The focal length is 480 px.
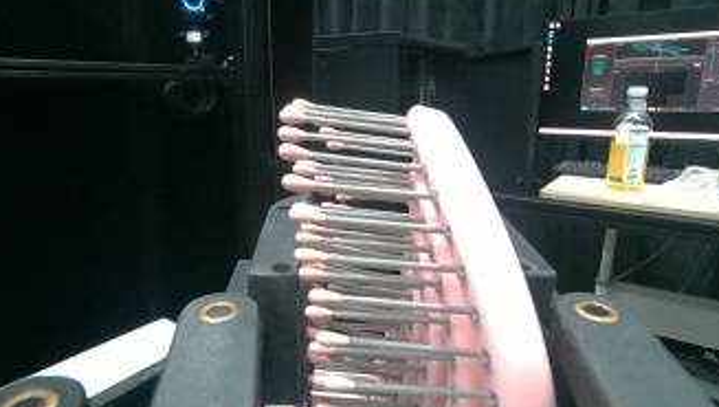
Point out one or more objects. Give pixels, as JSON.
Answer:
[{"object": "bristles", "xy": [357, 302]}]

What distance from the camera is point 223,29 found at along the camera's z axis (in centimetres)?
140.8

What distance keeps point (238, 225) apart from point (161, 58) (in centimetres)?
57.4

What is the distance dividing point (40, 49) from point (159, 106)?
32.9 cm

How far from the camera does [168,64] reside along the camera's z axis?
1278 millimetres

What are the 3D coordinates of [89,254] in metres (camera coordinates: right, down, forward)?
(-0.723, 0.135, 1.239)

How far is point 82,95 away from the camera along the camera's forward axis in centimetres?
115.8

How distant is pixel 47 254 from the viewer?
115.4cm

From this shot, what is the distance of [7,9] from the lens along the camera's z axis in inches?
39.53

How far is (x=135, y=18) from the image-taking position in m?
1.23

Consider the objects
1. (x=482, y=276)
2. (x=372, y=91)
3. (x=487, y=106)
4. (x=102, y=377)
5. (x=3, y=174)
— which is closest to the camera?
(x=482, y=276)

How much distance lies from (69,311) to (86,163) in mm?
393

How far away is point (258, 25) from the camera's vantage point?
1.43 m

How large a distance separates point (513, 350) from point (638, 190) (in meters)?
1.27

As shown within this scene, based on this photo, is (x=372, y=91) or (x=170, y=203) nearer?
(x=170, y=203)

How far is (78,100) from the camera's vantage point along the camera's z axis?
1153 mm

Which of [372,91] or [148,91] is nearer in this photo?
[148,91]

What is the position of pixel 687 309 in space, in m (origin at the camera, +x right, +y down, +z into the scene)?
(0.962, 0.311, 1.444)
